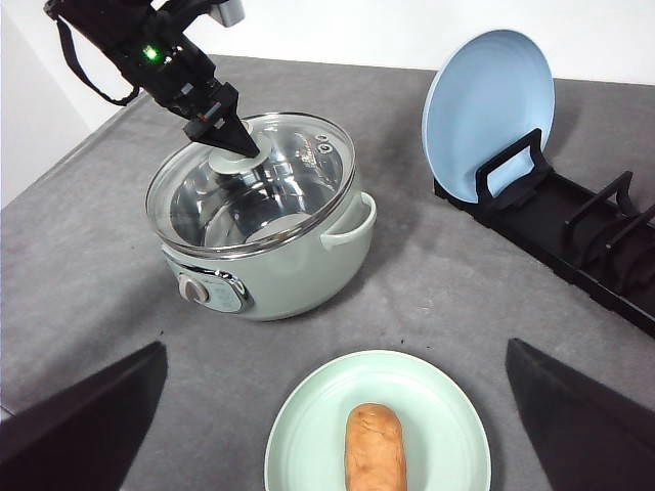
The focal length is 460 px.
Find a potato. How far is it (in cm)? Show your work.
Location: (376, 467)
Endpoints: (345, 447), (402, 447)
Size in pixels = 402 - 345 = 57 px
Physical size ~ 4.8 cm
Depth = focal length * physical size / size in pixels = 460 * 4.8 / 57 = 38.7 cm
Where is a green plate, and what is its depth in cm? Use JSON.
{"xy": [446, 447], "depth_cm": 42.0}
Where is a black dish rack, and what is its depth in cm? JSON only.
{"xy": [563, 229], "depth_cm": 48.6}
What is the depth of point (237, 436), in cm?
47.3
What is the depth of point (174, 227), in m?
0.522
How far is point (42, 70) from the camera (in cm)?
139.6
